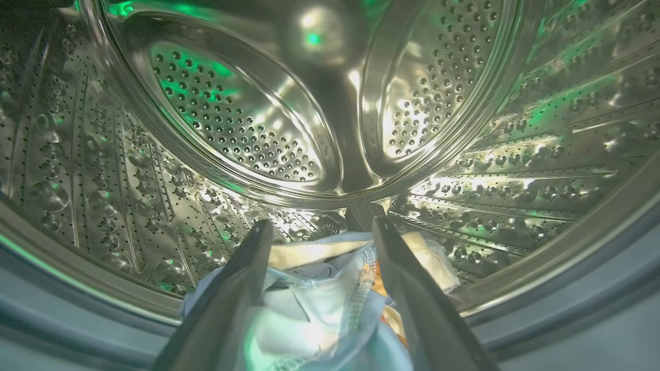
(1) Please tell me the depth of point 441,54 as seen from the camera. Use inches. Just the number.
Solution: 12.8
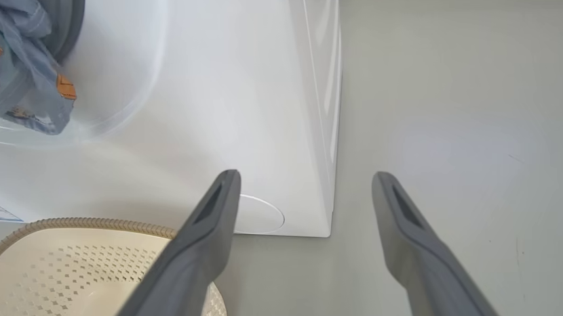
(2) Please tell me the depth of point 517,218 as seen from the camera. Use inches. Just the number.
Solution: 16.4
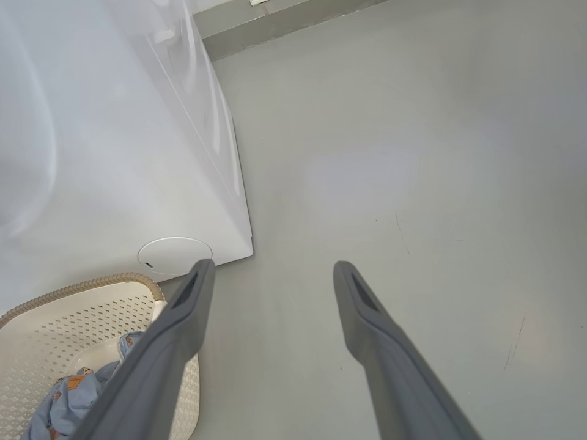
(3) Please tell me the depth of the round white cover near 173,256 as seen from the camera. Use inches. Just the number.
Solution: 17.2
